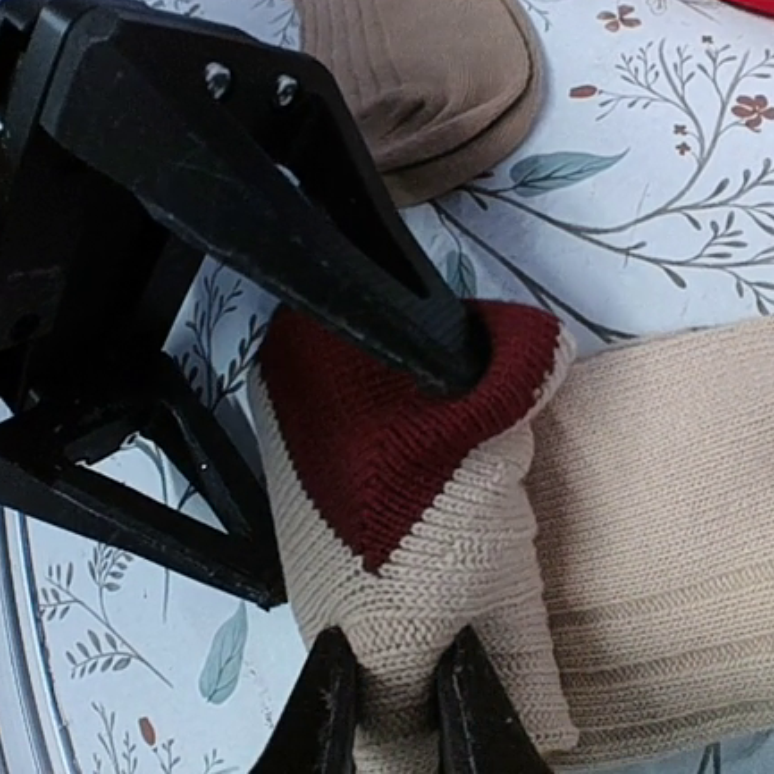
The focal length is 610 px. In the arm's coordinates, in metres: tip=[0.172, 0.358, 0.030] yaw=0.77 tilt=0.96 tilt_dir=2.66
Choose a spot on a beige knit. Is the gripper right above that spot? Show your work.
Beige knit: pixel (703, 626)
Where the gripper would land: (398, 652)
Offset right in the image ≈ 0.050 m
Offset up in the image ≈ -0.001 m
Image right, in the arm's axes = (cos(yaw), sin(yaw)) = (cos(0.77), sin(0.77)) = (0.718, 0.696)
Image up, in the arm's axes = (-sin(yaw), cos(yaw)) = (-0.696, 0.718)
Move = offset right × image right + offset up × image up = 0.050 × (0.718, 0.696) + (-0.001) × (-0.696, 0.718) = (0.037, 0.034) m
Target = tip + move = (0.172, 0.358) + (0.037, 0.034) = (0.209, 0.392) m
Length of the move = √(0.037² + 0.034²) = 0.050 m
Lined up (within 0.02 m)? 0.050 ≥ 0.02, so no
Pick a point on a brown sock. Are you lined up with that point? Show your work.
Brown sock: pixel (420, 33)
Where the gripper would land: (398, 652)
Offset right in the image ≈ 0.003 m
Offset up in the image ≈ 0.182 m
Image right, in the arm's axes = (cos(yaw), sin(yaw)) = (cos(0.77), sin(0.77)) = (0.718, 0.696)
Image up, in the arm's axes = (-sin(yaw), cos(yaw)) = (-0.696, 0.718)
Move = offset right × image right + offset up × image up = 0.003 × (0.718, 0.696) + 0.182 × (-0.696, 0.718) = (-0.125, 0.133) m
Target = tip + move = (0.172, 0.358) + (-0.125, 0.133) = (0.047, 0.491) m
Length of the move = √((-0.125)² + 0.133²) = 0.183 m
Lined up (within 0.02 m)? 0.183 ≥ 0.02, so no
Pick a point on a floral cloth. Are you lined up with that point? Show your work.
Floral cloth: pixel (728, 165)
Where the gripper would land: (398, 652)
Offset right in the image ≈ 0.080 m
Offset up in the image ≈ 0.101 m
Image right, in the arm's axes = (cos(yaw), sin(yaw)) = (cos(0.77), sin(0.77)) = (0.718, 0.696)
Image up, in the arm's axes = (-sin(yaw), cos(yaw)) = (-0.696, 0.718)
Move = offset right × image right + offset up × image up = 0.080 × (0.718, 0.696) + 0.101 × (-0.696, 0.718) = (-0.013, 0.128) m
Target = tip + move = (0.172, 0.358) + (-0.013, 0.128) = (0.159, 0.486) m
Length of the move = √((-0.013)² + 0.128²) = 0.129 m
Lined up (within 0.02 m)? 0.129 ≥ 0.02, so no
